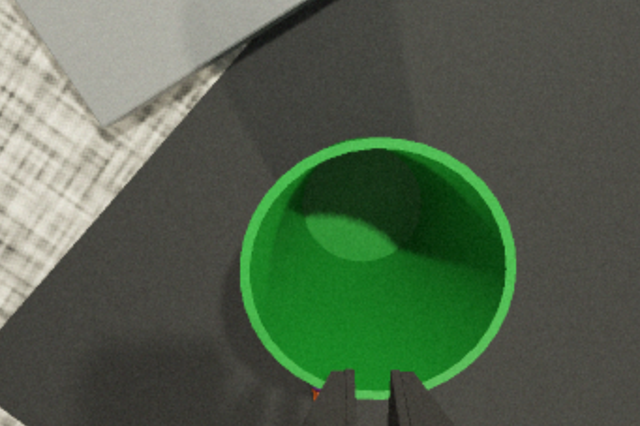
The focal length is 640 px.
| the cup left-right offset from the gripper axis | 12 mm right |
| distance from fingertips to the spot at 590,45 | 202 mm |
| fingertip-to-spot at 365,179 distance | 155 mm |
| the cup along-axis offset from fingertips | 146 mm |
